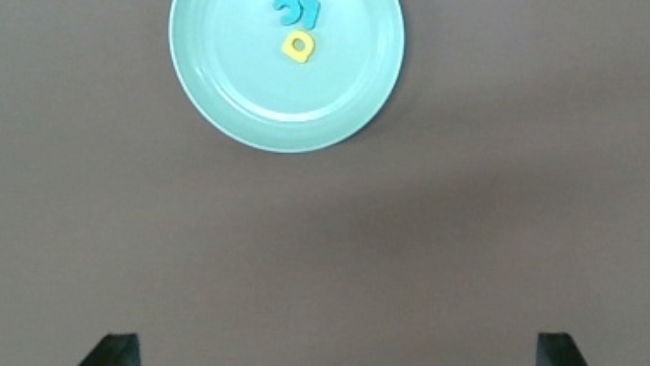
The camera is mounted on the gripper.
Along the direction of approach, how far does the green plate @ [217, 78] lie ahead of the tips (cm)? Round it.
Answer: 42 cm.
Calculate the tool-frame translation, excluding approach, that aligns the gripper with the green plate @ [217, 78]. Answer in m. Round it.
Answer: Left 0.13 m; up 0.04 m.
